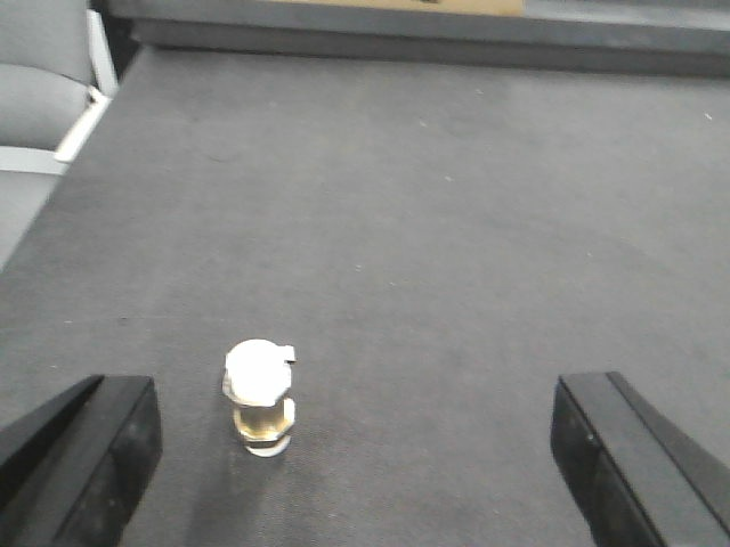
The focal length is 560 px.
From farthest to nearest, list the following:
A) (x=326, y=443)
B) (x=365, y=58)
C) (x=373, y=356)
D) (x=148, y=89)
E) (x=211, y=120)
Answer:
(x=365, y=58)
(x=148, y=89)
(x=211, y=120)
(x=373, y=356)
(x=326, y=443)

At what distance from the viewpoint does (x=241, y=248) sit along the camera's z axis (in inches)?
21.92

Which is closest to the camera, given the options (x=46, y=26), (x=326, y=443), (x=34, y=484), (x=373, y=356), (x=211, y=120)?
(x=34, y=484)

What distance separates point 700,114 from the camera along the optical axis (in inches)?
30.55

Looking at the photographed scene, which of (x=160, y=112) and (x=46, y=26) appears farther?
(x=46, y=26)

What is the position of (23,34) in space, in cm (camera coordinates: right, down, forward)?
(-58.7, -38.8, 101.0)

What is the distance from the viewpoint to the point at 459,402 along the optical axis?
1.448ft

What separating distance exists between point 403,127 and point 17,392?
516 mm

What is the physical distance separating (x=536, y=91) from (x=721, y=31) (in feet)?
0.96

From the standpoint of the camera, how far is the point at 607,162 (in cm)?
68.8

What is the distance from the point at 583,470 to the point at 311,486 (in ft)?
1.07

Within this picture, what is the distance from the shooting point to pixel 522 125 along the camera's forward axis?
0.74 meters

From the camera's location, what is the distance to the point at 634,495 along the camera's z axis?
0.261 feet

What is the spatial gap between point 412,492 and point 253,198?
0.35 meters

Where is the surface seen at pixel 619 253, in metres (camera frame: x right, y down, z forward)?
(0.271, 0.002, 0.572)

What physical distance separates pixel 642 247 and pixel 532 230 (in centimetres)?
11.0

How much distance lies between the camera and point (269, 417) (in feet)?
1.21

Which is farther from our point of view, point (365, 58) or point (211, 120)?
point (365, 58)

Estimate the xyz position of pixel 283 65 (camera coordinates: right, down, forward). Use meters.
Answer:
(-0.102, -0.279, 0.845)

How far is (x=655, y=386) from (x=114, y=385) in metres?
0.46

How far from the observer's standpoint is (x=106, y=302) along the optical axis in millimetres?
499

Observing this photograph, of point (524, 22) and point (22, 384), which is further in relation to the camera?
point (524, 22)

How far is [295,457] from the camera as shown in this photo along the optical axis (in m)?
0.40
